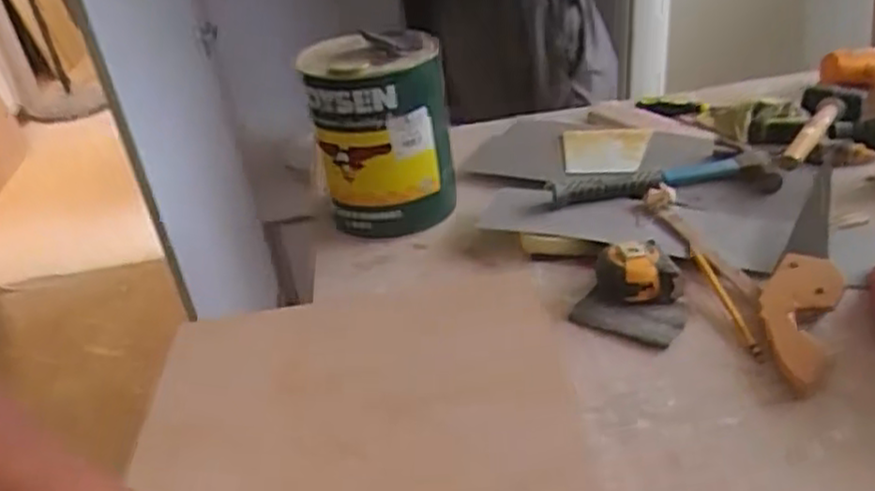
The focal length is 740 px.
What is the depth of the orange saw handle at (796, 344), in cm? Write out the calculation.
Endpoints: (826, 258), (796, 393)
Real size ≈ 12.7 cm
Size in pixels = √((826 − 796)² + (393 − 258)²) = 138 px
Depth = focal length × real size / size in pixels = 740 × 12.7 / 138 = 68.1 cm
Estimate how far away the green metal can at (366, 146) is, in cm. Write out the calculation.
Endpoints: (375, 32), (375, 237)
Real size ≈ 24.7 cm
Size in pixels = 237 − 32 = 205 px
Depth = focal length × real size / size in pixels = 740 × 24.7 / 205 = 89.2 cm
